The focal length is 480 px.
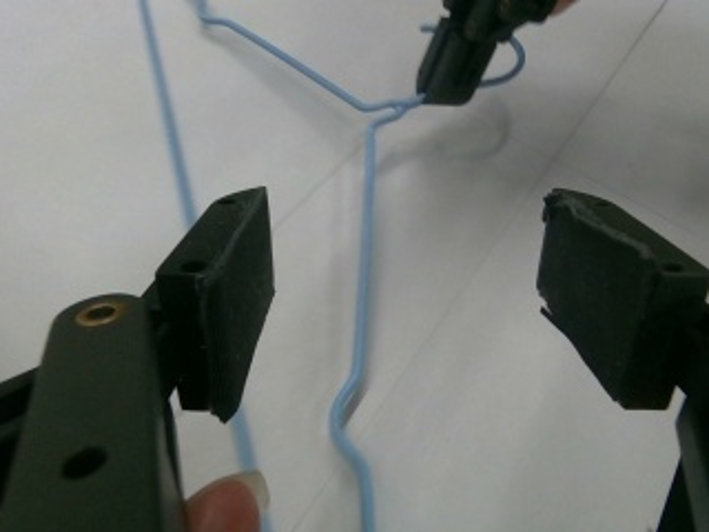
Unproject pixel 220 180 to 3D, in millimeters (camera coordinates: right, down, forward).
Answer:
(-69, -44, 250)

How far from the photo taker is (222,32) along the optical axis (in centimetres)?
31.9

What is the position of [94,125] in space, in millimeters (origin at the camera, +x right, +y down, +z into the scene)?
(-143, -77, 268)

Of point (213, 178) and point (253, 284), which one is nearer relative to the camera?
point (253, 284)

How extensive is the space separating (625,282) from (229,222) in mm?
74

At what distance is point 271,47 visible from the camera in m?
0.31

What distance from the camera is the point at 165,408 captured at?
6.4cm

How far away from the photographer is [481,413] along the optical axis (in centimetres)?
19.1

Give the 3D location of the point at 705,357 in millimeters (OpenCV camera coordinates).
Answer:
(54, 14, 70)

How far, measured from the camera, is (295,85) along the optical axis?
0.29m

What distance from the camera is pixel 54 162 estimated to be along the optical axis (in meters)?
0.25

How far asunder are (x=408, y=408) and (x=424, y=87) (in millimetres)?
161

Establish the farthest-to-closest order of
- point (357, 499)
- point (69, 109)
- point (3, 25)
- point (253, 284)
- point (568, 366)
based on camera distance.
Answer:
point (3, 25) → point (69, 109) → point (568, 366) → point (357, 499) → point (253, 284)

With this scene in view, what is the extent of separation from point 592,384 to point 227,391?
0.17 m

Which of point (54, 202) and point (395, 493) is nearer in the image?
point (395, 493)

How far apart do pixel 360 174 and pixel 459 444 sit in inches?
5.67

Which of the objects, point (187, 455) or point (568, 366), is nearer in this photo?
point (187, 455)

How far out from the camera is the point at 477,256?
231mm

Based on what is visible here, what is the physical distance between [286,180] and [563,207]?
17.4 cm

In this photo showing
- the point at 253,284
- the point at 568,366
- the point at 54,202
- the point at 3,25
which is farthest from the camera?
the point at 3,25

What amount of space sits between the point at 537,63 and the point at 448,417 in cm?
25.1

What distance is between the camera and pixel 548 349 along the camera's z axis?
20.7 centimetres

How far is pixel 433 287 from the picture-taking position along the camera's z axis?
0.22m
